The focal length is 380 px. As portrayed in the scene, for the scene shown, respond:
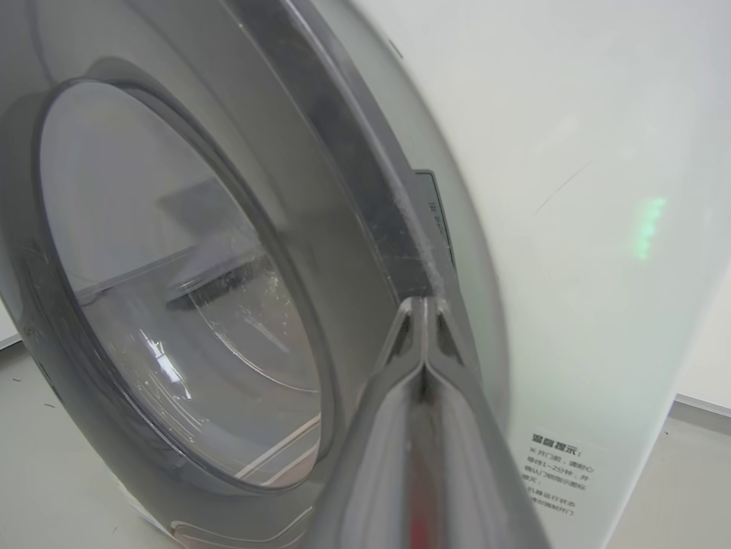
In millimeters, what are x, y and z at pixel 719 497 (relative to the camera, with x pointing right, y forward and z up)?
(661, 610, -422)

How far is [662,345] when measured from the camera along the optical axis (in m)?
0.105

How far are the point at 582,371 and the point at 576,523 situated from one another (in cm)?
7.8

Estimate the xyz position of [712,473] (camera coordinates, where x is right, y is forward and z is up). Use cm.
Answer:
(69.0, 65.5, -40.1)

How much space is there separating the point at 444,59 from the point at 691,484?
3.042 feet

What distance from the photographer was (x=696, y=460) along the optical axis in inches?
27.04

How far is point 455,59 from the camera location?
0.111 meters

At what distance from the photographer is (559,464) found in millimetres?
142

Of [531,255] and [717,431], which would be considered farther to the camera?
[717,431]

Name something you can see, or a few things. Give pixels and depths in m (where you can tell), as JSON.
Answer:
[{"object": "door", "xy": [173, 290]}, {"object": "white cabinet", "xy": [608, 229], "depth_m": 0.109}]

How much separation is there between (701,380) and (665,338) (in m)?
0.756

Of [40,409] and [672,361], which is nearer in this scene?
[672,361]

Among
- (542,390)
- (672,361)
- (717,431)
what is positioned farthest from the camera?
(717,431)

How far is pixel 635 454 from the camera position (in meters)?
0.123

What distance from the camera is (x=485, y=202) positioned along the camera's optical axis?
123 millimetres

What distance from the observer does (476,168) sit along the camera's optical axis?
11.9 cm

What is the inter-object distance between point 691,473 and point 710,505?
72 millimetres

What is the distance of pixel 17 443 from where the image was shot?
0.724m
